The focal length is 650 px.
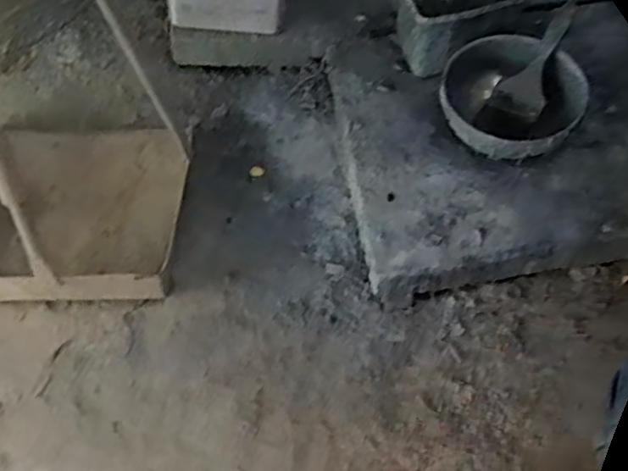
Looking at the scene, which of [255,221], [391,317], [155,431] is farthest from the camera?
[255,221]

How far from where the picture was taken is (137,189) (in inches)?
35.52

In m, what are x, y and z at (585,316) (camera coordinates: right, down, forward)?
(0.325, 0.097, 0.780)

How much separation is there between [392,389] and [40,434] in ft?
1.324

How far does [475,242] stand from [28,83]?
2.213 ft

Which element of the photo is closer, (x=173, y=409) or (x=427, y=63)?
(x=173, y=409)

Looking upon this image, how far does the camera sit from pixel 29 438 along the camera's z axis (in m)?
0.729

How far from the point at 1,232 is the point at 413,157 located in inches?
20.82

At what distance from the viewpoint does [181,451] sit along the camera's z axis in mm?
715

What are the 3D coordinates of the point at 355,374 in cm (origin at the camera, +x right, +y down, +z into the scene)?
(4.9, 16.4, 77.1)

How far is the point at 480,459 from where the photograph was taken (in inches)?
28.45

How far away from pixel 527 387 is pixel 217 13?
638mm

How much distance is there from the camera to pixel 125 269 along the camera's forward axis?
815 mm

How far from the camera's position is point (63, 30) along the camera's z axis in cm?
93.9

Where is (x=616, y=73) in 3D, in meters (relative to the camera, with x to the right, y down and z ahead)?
(0.395, -0.212, 0.849)

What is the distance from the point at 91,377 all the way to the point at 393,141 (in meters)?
0.473

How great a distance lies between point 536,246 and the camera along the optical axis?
0.762 m

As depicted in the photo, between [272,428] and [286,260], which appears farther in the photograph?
[286,260]

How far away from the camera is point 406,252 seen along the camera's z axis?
75.9 cm

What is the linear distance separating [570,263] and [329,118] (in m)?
0.377

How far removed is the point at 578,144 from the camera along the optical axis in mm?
813

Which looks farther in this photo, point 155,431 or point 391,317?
point 391,317

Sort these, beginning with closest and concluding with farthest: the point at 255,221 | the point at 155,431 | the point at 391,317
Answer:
the point at 155,431 → the point at 391,317 → the point at 255,221
